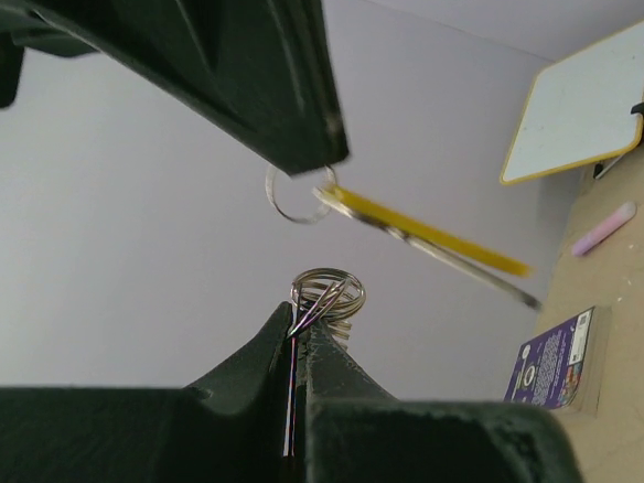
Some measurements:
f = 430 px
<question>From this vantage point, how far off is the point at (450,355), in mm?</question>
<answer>714 millimetres</answer>
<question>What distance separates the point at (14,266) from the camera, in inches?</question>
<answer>30.0 inches</answer>
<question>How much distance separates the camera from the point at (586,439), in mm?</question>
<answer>447 millimetres</answer>
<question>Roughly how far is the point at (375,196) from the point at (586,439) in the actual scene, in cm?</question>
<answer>49.4 centimetres</answer>
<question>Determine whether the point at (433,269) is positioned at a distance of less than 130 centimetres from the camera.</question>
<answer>Yes</answer>
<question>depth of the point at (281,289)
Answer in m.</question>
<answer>0.745 metres</answer>
